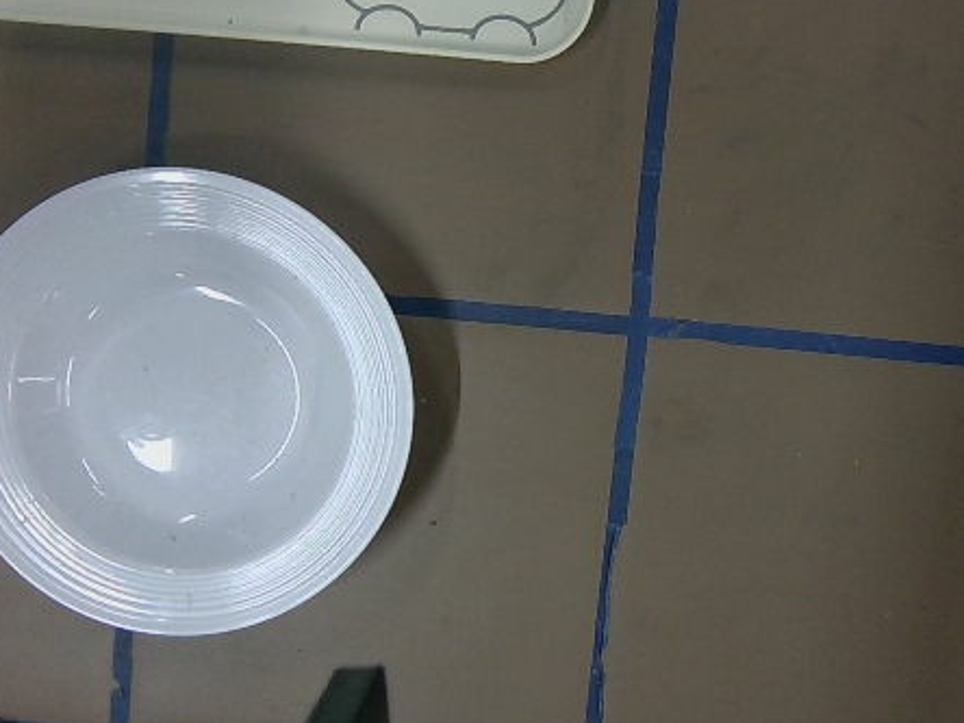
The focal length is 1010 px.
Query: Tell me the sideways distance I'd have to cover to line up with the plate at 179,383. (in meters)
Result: Maybe 0.230 meters left.
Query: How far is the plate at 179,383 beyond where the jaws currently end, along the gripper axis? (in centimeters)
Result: Roughly 34.3 centimeters ahead of the tips.
